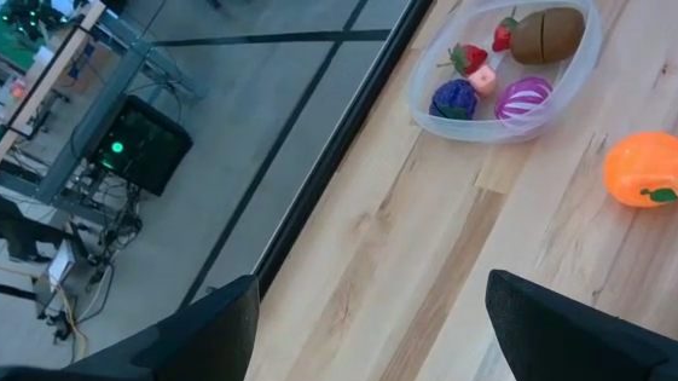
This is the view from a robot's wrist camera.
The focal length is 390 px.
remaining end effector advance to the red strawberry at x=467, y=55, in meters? Around 0.379 meters to go.
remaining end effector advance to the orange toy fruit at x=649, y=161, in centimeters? It's 17.7 centimeters.
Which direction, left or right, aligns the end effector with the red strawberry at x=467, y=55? From what I can see, right.
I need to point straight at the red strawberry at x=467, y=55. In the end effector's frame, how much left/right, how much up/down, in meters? Shift 0.137 meters right and 0.082 meters up.
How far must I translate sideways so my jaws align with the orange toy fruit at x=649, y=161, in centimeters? Roughly 21.2 centimeters right.
